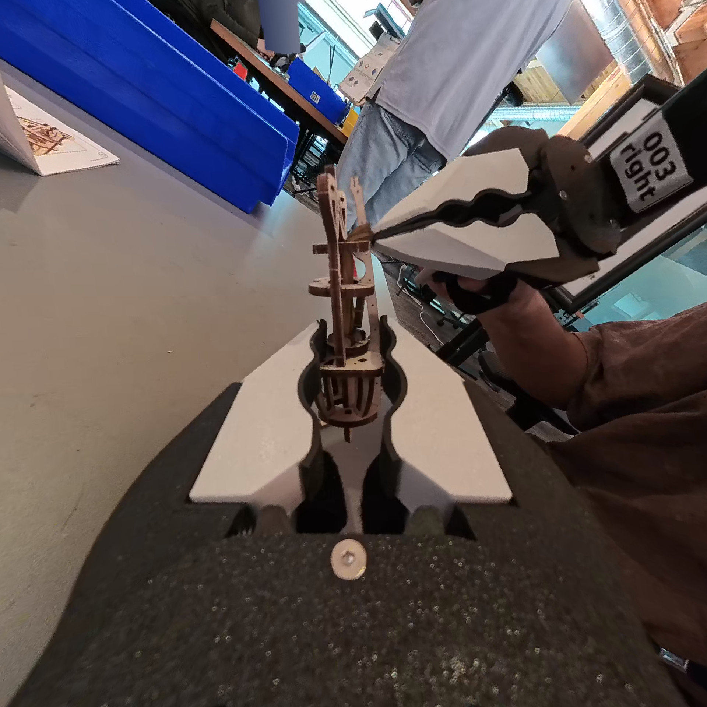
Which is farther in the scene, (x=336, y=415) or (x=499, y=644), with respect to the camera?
(x=336, y=415)

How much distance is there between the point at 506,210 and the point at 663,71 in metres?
4.687

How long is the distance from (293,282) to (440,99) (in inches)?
42.11

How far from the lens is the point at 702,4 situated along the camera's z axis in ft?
8.482

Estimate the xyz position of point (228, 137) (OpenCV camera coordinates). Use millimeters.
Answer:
(-137, -237, 326)

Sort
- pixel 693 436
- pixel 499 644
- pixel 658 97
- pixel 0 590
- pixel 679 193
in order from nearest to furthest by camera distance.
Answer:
pixel 499 644 < pixel 0 590 < pixel 679 193 < pixel 693 436 < pixel 658 97

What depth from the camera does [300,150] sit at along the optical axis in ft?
8.434

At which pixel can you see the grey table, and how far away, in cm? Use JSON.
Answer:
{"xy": [115, 306], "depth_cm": 18.0}

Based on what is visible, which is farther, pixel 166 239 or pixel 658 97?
pixel 658 97

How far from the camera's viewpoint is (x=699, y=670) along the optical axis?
0.186 metres

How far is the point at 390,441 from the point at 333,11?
6210mm

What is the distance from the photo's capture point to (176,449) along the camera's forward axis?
73mm

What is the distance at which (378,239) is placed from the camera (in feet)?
0.414

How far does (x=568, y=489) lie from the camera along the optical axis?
0.211ft

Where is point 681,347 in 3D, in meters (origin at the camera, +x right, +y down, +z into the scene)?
(0.317, -0.006, 0.286)

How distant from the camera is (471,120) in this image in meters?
1.093

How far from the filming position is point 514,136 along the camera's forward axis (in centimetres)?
15.8

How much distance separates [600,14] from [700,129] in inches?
166.03
